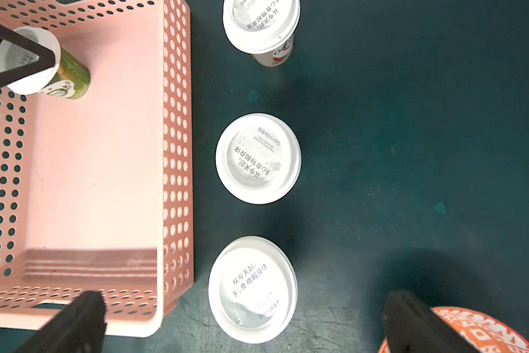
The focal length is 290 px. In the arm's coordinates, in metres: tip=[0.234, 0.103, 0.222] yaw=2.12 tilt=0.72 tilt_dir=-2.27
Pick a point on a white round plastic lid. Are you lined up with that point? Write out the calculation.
White round plastic lid: pixel (257, 148)
Where the gripper would land, going straight down: (293, 244)
Error right in the image ~ -0.021 m
Error up in the image ~ 0.080 m
Image right, in the arm's axes = (cos(yaw), sin(yaw)) = (cos(2.12), sin(2.12)) = (-0.522, 0.853)
Image up, in the arm's axes = (-sin(yaw), cos(yaw)) = (-0.853, -0.522)
Move = error right * image right + error up * image up = -0.021 * (-0.522, 0.853) + 0.080 * (-0.853, -0.522) = (-0.057, -0.060) m
Goal = tip + move = (0.234, 0.103) + (-0.057, -0.060) = (0.177, 0.043) m
Length of the move = sqrt((-0.057)**2 + (-0.060)**2) = 0.083 m
Lined up (within 0.02 m)? 0.083 >= 0.02, so no
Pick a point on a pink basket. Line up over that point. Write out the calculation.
Pink basket: pixel (72, 208)
Where the gripper would land, going straight down: (293, 244)
Error right in the image ~ -0.275 m
Error up in the image ~ 0.031 m
Image right, in the arm's axes = (cos(yaw), sin(yaw)) = (cos(2.12), sin(2.12)) = (-0.522, 0.853)
Image up, in the arm's axes = (-sin(yaw), cos(yaw)) = (-0.853, -0.522)
Move = error right * image right + error up * image up = -0.275 * (-0.522, 0.853) + 0.031 * (-0.853, -0.522) = (0.117, -0.251) m
Goal = tip + move = (0.234, 0.103) + (0.117, -0.251) = (0.351, -0.148) m
Length of the move = sqrt(0.117**2 + (-0.251)**2) = 0.277 m
Lined up already (within 0.02 m)? 0.277 >= 0.02, so no
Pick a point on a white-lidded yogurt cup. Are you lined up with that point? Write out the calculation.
White-lidded yogurt cup: pixel (261, 9)
Where the gripper would land, going straight down: (293, 244)
Error right in the image ~ -0.018 m
Error up in the image ~ 0.201 m
Image right, in the arm's axes = (cos(yaw), sin(yaw)) = (cos(2.12), sin(2.12)) = (-0.522, 0.853)
Image up, in the arm's axes = (-sin(yaw), cos(yaw)) = (-0.853, -0.522)
Move = error right * image right + error up * image up = -0.018 * (-0.522, 0.853) + 0.201 * (-0.853, -0.522) = (-0.162, -0.120) m
Goal = tip + move = (0.234, 0.103) + (-0.162, -0.120) = (0.072, -0.017) m
Length of the move = sqrt((-0.162)**2 + (-0.120)**2) = 0.202 m
Lined up (within 0.02 m)? 0.202 >= 0.02, so no
